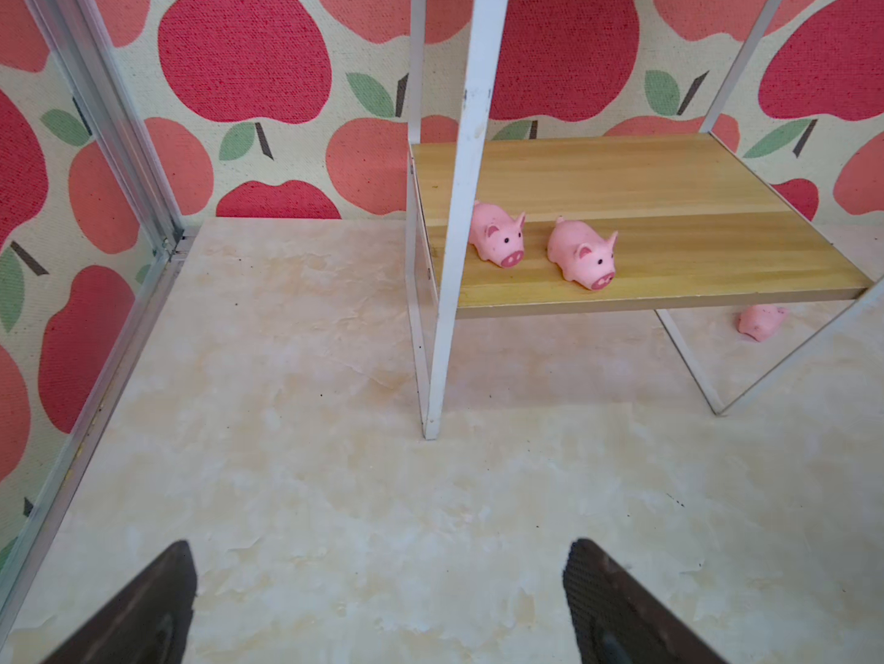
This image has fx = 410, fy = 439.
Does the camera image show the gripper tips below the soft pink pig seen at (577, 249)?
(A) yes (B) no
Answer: A
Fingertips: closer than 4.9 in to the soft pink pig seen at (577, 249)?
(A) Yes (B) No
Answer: B
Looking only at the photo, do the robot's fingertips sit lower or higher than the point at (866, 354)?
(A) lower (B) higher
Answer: A
